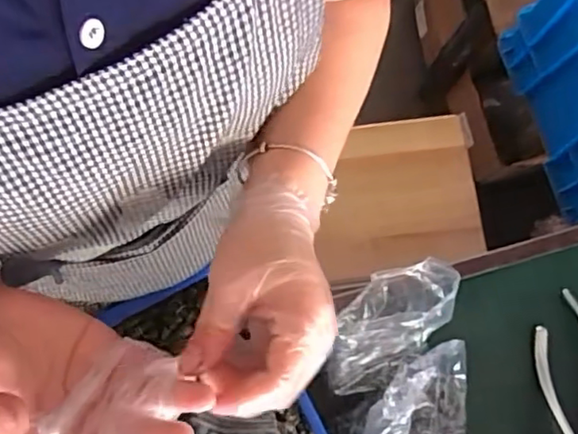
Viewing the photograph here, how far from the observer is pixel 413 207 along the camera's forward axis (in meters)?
1.009

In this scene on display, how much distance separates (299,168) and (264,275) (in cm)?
7.9

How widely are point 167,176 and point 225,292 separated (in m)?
0.075

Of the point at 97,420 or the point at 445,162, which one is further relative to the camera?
the point at 445,162

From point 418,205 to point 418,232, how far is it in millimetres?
45

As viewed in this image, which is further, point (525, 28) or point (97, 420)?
point (525, 28)

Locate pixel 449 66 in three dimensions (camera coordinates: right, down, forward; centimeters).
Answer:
(35.5, -33.9, 142.3)

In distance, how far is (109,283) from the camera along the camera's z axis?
1.710 ft

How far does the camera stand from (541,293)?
0.748m

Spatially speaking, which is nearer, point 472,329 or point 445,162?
point 472,329

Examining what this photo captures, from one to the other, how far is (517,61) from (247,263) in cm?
91.4

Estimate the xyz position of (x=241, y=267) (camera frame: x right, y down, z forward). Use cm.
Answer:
(-2.6, 2.7, 30.8)

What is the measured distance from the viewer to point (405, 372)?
1.933 feet

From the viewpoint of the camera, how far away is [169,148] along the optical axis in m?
0.304

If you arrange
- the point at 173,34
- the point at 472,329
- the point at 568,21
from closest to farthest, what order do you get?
the point at 173,34 < the point at 472,329 < the point at 568,21

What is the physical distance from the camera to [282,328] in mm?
287

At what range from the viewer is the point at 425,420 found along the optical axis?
2.054 ft

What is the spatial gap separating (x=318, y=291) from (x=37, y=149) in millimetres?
150

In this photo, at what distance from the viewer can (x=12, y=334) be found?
0.302 meters

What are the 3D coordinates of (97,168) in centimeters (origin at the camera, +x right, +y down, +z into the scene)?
(-9.6, -2.4, 28.5)

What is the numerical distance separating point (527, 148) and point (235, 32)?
1217 mm

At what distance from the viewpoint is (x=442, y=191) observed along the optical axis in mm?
1006

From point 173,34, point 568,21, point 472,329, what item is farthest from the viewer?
point 568,21
